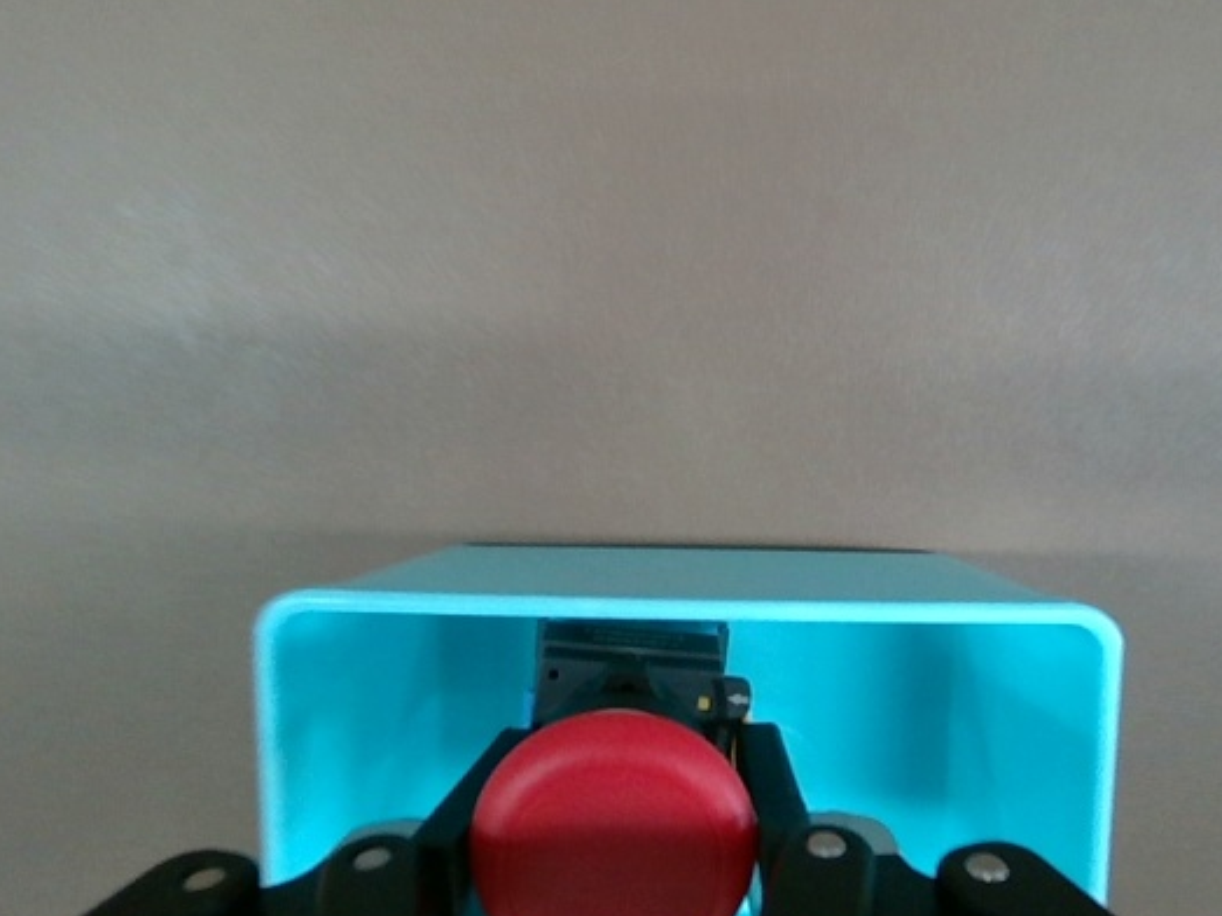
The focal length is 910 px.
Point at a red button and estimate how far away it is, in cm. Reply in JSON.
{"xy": [611, 842], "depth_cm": 11.8}
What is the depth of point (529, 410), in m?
0.21
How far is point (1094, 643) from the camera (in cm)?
14.8
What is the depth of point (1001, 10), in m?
0.21
